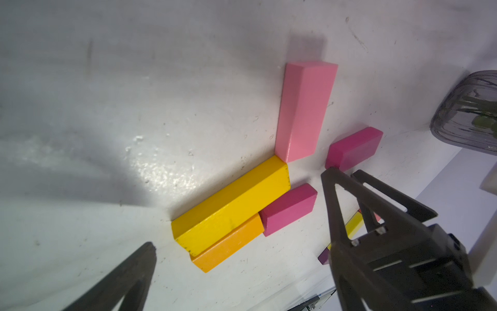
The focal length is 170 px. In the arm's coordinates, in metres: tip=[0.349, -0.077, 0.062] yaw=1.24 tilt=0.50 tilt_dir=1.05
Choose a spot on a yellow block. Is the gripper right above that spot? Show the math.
Yellow block: at (231, 207)
Where the gripper would land: (223, 210)
Offset right in the image ≈ 0.006 m
Offset up in the image ≈ 0.000 m
Image right, in the arm's axes = (cos(yaw), sin(yaw)) = (cos(1.24), sin(1.24)) = (0.325, 0.946)
Image up, in the arm's axes = (-sin(yaw), cos(yaw)) = (-0.946, 0.325)
Move = offset right * image right + offset up * image up = 0.006 * (0.325, 0.946) + 0.000 * (-0.946, 0.325) = (0.002, 0.006) m
Target = tip + move = (0.349, -0.077) + (0.002, 0.006) = (0.351, -0.071) m
Length of the move = sqrt(0.002^2 + 0.006^2) = 0.006 m
Lined up (within 0.02 m)? 0.006 < 0.02, so yes
